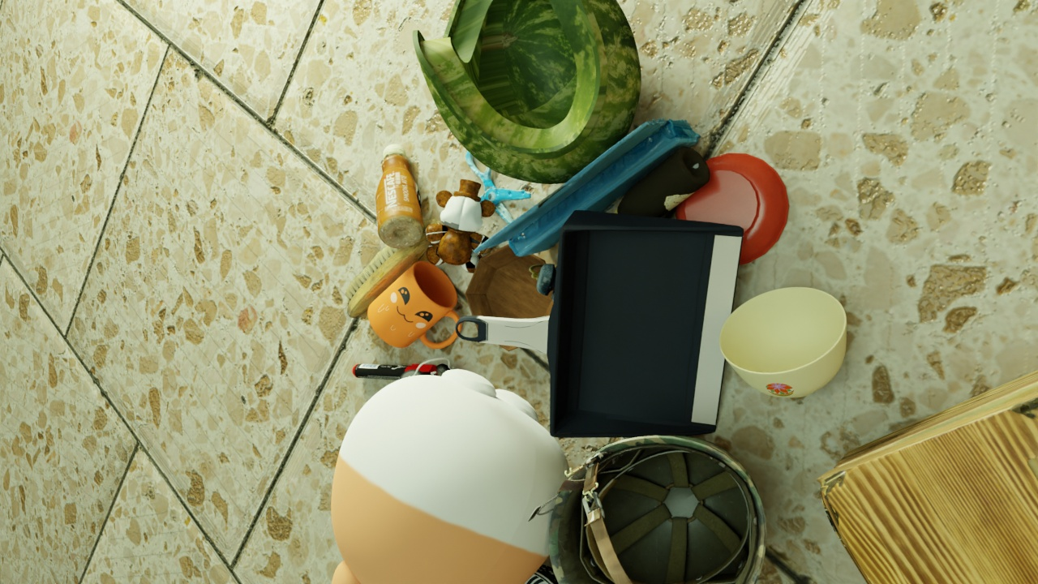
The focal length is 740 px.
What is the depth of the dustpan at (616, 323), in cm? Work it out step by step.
Edge pixels: (456, 325), (723, 323)
Real size across the line of sight ≈ 27.6 cm
Size in the image = √((723 − 456)² + (325 − 323)²) = 267 px
Depth = focal length × real size / size in the image = 740 × 27.6 / 267 = 76.5 cm
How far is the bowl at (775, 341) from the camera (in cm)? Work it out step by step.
Edge pixels: (719, 341), (846, 341)
Real size across the line of sight ≈ 12.4 cm
Size in the image = 846 − 719 = 127 px
Depth = focal length × real size / size in the image = 740 × 12.4 / 127 = 72.3 cm
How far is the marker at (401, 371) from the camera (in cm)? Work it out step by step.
Edge pixels: (352, 372), (437, 371)
Real size across the line of sight ≈ 12.0 cm
Size in the image = √((437 − 352)² + (372 − 371)²) = 85 px
Depth = focal length × real size / size in the image = 740 × 12.0 / 85 = 104.5 cm
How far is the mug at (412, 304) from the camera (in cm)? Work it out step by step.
Edge pixels: (367, 316), (458, 316)
Real size across the line of sight ≈ 12.2 cm
Size in the image = 458 − 367 = 91 px
Depth = focal length × real size / size in the image = 740 × 12.2 / 91 = 99.2 cm
